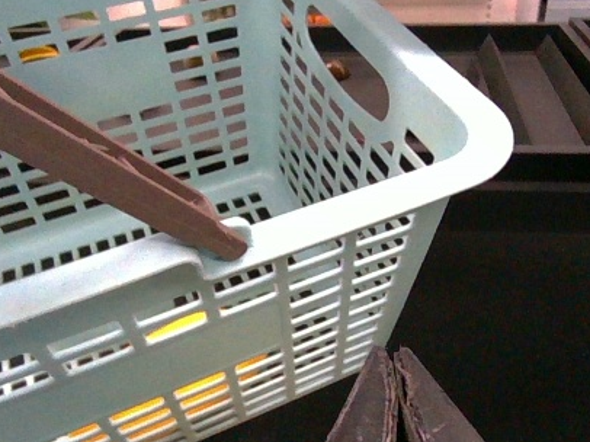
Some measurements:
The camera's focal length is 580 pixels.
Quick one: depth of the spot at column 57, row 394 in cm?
around 22.8 cm

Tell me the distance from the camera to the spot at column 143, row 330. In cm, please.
around 21.7 cm

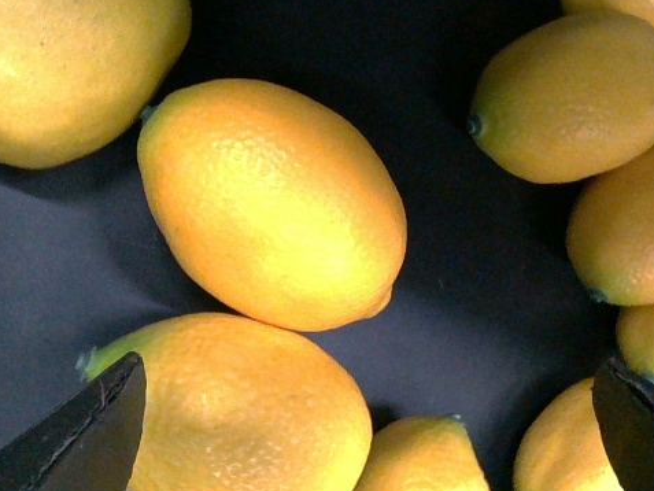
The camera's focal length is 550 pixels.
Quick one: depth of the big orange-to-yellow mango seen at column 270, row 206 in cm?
around 13.7 cm

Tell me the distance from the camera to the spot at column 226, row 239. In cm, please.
around 14.0 cm

